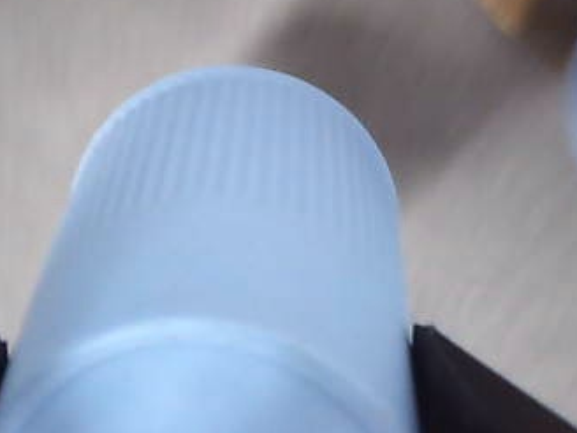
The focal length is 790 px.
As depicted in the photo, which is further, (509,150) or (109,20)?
(509,150)

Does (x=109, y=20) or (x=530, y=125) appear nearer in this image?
(x=109, y=20)

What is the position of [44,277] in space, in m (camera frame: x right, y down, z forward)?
(-0.034, 0.009, 0.109)

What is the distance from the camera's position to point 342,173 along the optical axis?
13.1 centimetres

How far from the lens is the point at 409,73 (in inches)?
11.49

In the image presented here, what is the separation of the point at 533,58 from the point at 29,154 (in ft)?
0.614

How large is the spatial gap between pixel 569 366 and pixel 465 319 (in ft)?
0.144

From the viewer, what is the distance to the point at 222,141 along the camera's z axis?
12.3cm

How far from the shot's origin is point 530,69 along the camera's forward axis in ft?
0.967

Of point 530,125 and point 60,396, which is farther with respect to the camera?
point 530,125

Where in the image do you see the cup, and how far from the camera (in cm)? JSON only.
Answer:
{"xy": [219, 349], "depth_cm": 8.8}

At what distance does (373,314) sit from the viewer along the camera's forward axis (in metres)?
0.106

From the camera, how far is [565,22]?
0.292m

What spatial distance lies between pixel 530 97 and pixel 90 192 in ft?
0.709

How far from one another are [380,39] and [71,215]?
0.193 metres

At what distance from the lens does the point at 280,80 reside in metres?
0.151

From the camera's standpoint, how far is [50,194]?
0.952 ft

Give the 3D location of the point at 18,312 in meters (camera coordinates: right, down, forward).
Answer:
(-0.103, 0.037, 0.299)
